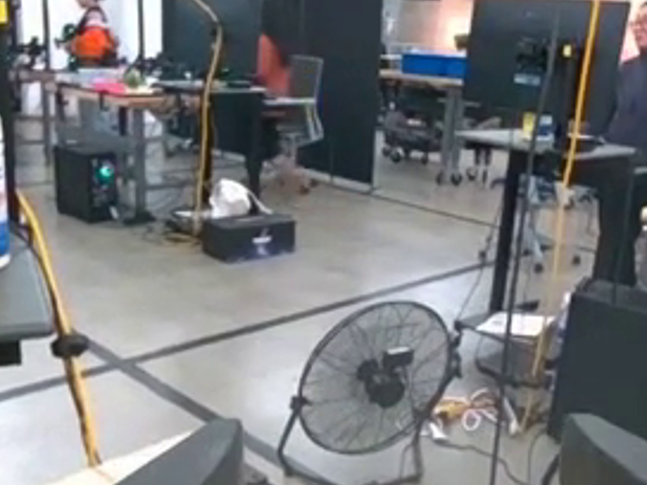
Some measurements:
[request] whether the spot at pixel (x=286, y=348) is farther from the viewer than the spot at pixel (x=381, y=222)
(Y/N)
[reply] N.
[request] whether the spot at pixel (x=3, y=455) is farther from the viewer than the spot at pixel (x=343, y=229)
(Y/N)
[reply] N.
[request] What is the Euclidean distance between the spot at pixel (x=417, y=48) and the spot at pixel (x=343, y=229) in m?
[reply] 1.4 m.
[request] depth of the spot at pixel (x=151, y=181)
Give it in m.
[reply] 5.7 m.
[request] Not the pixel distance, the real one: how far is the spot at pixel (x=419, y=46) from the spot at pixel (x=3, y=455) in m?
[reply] 4.3 m.
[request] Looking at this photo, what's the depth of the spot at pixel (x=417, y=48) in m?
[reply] 5.8 m.
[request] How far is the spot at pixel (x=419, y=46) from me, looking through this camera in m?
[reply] 5.8 m.
